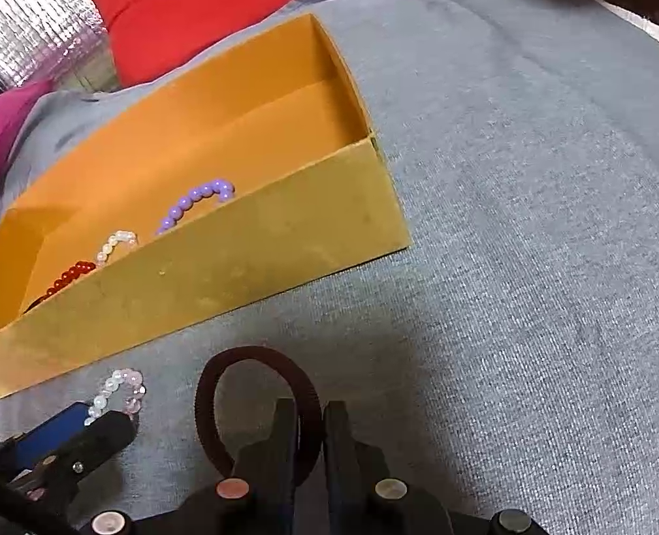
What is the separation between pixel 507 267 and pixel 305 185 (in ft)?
0.294

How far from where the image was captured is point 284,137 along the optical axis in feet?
0.880

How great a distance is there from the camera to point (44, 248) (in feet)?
1.157

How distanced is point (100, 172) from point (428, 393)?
13.39 inches

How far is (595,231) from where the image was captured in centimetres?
15.0

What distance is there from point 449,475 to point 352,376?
55 mm

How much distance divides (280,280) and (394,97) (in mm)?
160

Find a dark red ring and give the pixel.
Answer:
(257,352)

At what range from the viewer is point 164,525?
0.064 metres

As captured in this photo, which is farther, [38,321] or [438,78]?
[438,78]

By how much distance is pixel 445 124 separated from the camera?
223 mm

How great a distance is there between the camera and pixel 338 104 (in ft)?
0.878

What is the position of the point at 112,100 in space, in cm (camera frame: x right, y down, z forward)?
(-36.4, -29.7, 57.3)

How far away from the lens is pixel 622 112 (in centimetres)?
18.1

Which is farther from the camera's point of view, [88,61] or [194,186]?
[88,61]

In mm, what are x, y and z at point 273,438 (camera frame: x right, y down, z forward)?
(-14, 44, 97)

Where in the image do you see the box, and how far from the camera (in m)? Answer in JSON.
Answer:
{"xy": [234, 270], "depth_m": 0.171}

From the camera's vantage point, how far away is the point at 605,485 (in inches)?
3.79

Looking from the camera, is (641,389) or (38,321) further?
(38,321)
